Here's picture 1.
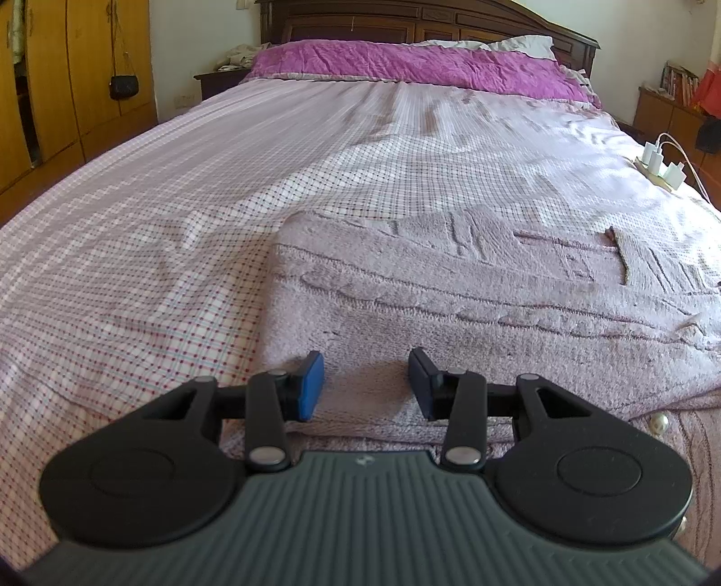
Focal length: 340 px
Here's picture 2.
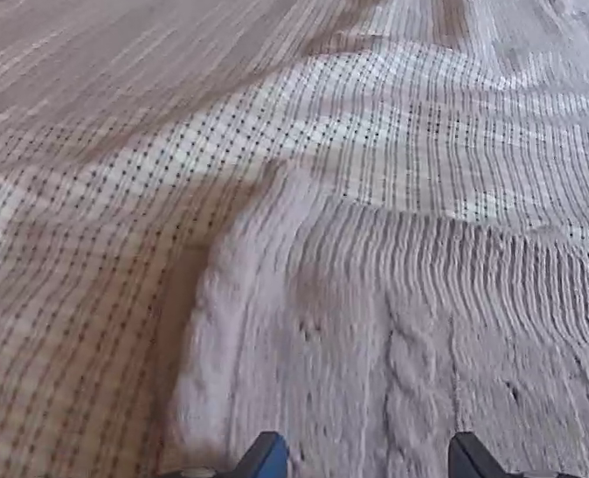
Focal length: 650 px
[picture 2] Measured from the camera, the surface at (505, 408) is 226 mm away.
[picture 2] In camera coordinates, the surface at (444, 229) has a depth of 304 mm.
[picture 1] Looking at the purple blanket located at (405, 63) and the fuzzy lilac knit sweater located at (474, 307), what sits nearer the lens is the fuzzy lilac knit sweater.
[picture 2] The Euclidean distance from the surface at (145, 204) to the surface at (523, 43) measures 465 mm.
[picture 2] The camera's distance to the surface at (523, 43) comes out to 606 mm.
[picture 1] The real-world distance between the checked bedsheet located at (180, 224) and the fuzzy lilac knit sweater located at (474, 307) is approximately 258 mm.
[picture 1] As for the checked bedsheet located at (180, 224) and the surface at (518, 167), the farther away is the surface at (518, 167).
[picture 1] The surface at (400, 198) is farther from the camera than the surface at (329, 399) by 191 mm.
